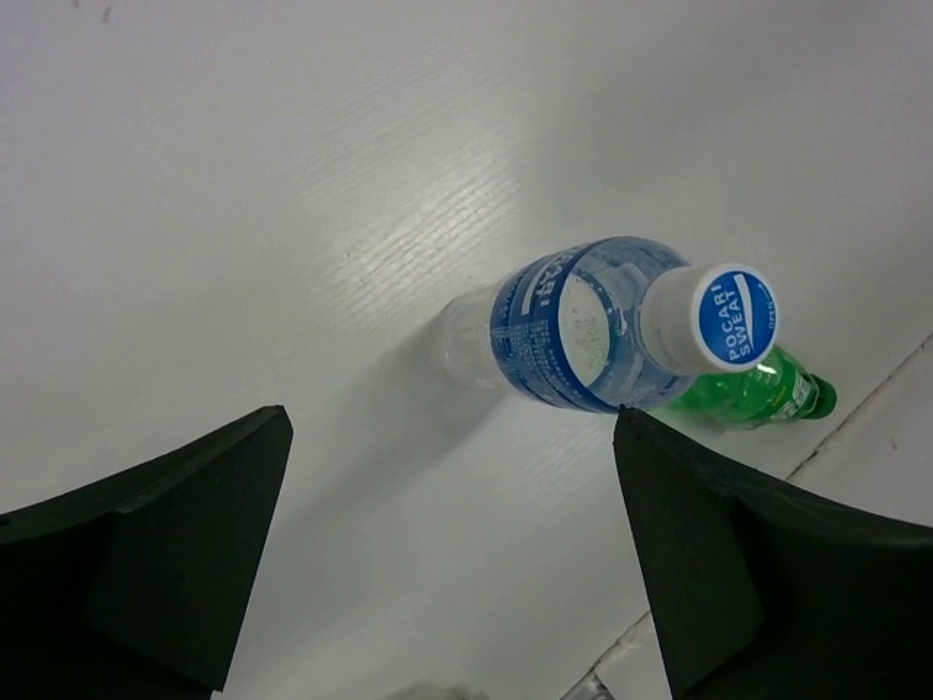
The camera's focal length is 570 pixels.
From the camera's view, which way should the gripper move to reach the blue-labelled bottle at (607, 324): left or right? right
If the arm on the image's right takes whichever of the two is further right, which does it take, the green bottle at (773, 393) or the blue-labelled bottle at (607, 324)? the green bottle
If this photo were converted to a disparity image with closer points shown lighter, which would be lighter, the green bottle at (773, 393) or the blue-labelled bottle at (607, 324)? the blue-labelled bottle
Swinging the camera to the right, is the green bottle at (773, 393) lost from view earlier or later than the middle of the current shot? later
